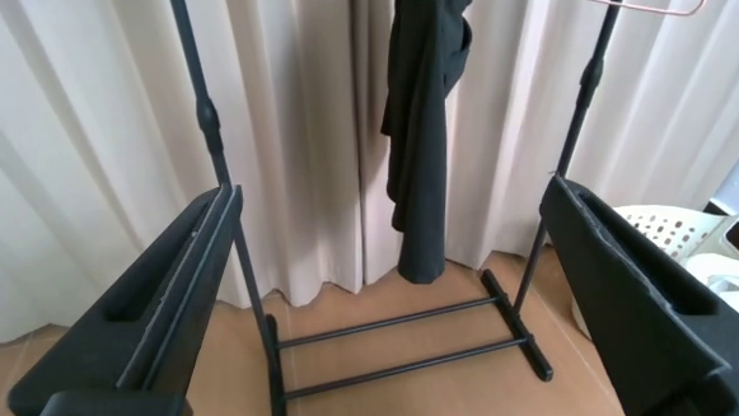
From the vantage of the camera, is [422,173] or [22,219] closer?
[422,173]

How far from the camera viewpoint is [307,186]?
3.756 ft

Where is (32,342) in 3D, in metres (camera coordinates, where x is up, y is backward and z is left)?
(-0.436, -1.300, 1.089)

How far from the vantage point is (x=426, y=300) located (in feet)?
4.644

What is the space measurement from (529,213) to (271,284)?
901mm

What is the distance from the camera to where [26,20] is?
0.753 meters

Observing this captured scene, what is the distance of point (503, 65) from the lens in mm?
1049

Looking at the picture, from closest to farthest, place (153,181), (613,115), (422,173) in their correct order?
(422,173), (153,181), (613,115)

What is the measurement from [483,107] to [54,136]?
1.053 m

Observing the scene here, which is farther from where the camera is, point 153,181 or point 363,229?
point 363,229

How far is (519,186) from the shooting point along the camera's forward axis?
4.538ft

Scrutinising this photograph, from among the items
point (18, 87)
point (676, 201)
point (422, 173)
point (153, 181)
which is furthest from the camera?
point (676, 201)

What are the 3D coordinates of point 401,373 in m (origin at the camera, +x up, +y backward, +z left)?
(-0.480, -1.202, -0.092)

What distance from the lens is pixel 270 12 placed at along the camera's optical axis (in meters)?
0.837

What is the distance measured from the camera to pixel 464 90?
112.6 centimetres

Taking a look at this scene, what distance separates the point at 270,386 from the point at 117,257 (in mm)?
576

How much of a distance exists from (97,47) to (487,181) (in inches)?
40.75

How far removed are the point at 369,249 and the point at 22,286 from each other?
1029mm

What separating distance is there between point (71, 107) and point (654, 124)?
1.572 meters

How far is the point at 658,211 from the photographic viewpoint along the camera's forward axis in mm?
1284

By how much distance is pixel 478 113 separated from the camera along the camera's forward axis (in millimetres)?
1153

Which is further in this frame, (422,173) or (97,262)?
(97,262)

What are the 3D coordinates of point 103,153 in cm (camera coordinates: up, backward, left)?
(12.5, -92.7, 60.5)
